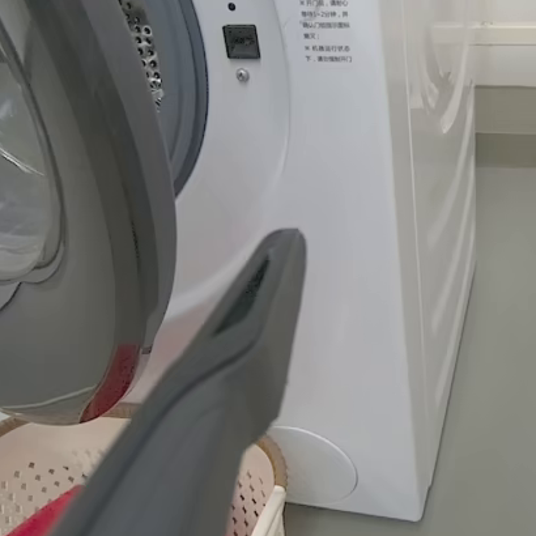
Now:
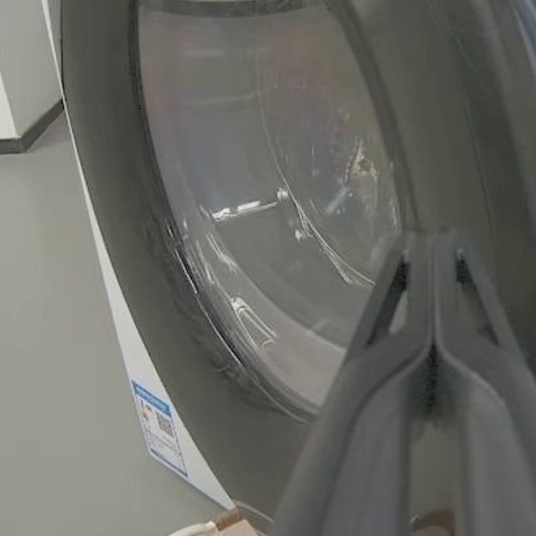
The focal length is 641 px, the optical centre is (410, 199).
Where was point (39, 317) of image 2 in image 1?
out of view
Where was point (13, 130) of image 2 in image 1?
out of view
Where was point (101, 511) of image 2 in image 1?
out of view
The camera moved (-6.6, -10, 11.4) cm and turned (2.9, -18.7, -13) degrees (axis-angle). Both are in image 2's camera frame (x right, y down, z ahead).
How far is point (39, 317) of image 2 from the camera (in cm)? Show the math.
In image 1: out of view, so can't triangulate
Estimated depth ≈ 108.2 cm
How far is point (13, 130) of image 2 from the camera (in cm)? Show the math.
In image 1: out of view, so can't triangulate
Estimated depth ≈ 175.8 cm
